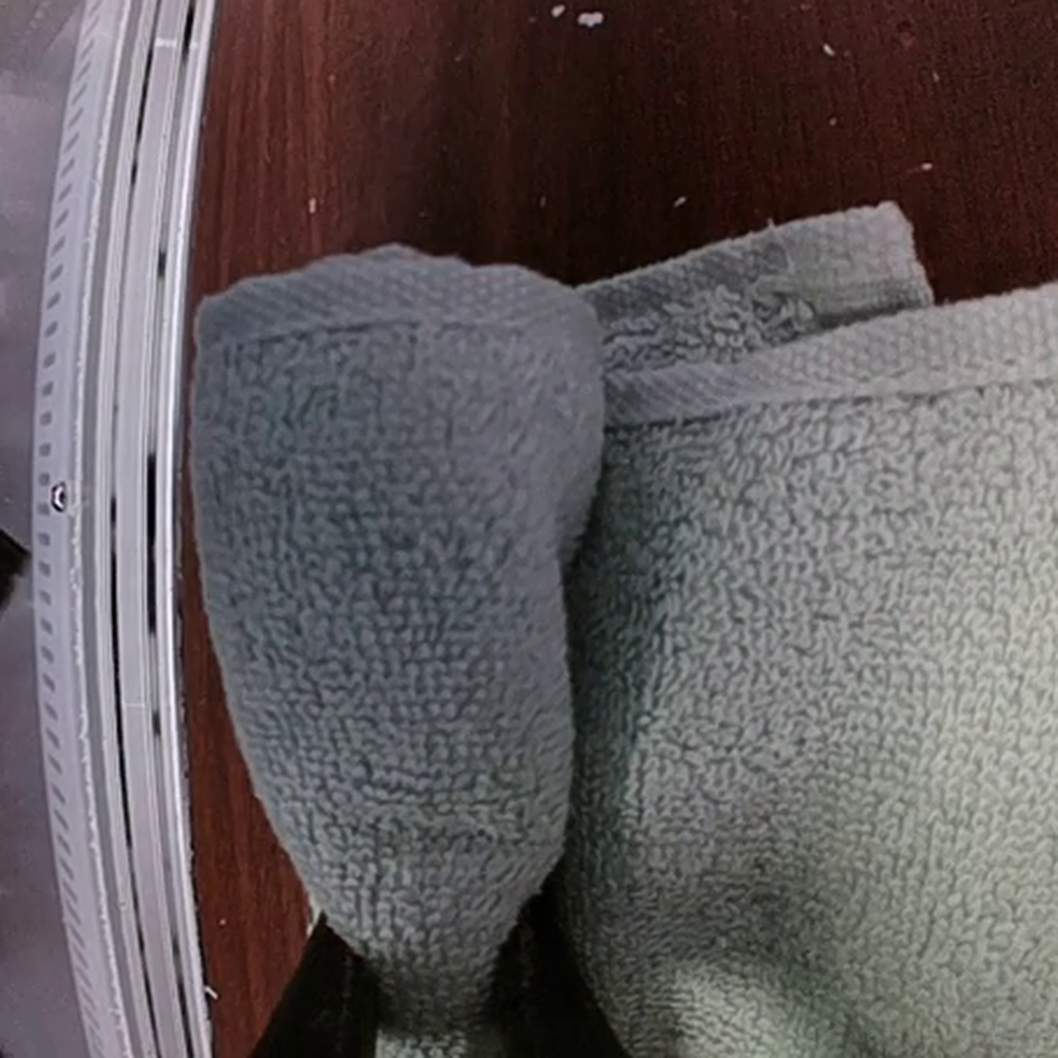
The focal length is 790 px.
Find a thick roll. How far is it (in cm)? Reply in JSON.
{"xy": [395, 642], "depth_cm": 6.6}
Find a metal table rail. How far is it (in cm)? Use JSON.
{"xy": [124, 525], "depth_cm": 21.6}
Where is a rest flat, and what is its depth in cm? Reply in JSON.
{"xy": [882, 711], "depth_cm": 6.6}
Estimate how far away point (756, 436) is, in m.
0.077
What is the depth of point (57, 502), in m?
0.241
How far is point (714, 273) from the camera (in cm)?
8.6
